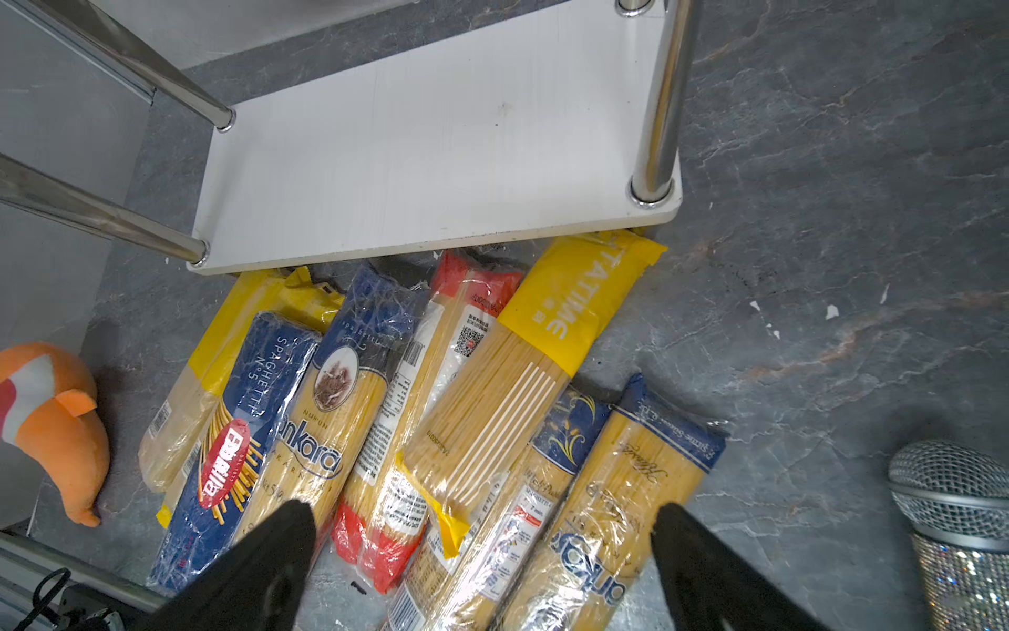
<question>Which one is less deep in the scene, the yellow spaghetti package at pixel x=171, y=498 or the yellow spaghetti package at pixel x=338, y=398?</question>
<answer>The yellow spaghetti package at pixel x=338, y=398</answer>
